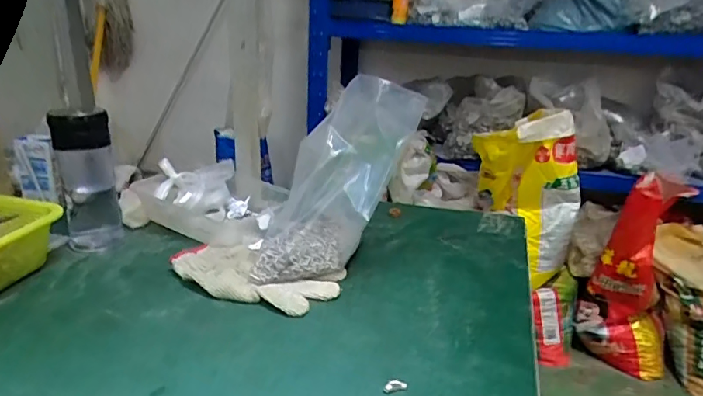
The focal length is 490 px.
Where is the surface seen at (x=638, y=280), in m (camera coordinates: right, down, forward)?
(0.895, 0.258, 1.543)

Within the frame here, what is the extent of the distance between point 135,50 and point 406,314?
8.484 feet

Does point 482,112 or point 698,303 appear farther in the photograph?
point 482,112

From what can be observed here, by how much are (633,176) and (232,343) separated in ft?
6.09

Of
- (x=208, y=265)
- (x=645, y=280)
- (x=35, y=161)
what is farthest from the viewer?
(x=645, y=280)

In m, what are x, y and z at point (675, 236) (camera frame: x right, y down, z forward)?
(1.173, 0.139, 1.789)

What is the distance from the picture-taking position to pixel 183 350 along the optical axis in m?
0.47

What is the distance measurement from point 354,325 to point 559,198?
4.170ft

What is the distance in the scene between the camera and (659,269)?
169.0cm

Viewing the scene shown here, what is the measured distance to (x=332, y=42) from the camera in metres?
1.90

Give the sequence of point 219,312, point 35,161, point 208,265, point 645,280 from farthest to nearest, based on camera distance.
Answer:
point 645,280 → point 35,161 → point 208,265 → point 219,312

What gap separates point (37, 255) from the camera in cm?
59.9

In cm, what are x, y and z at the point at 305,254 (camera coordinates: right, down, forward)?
(-5.6, 6.8, 59.8)

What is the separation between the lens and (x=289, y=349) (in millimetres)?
477

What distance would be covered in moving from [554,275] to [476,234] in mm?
1070

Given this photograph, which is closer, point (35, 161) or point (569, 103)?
point (35, 161)

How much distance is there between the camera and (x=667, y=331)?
1692mm

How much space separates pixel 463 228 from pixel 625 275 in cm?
104.3

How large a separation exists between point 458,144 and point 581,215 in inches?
20.70

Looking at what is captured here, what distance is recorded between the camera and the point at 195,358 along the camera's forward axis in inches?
18.28

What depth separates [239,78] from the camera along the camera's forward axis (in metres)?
0.78

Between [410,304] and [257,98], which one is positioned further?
[257,98]

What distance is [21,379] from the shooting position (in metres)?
0.43
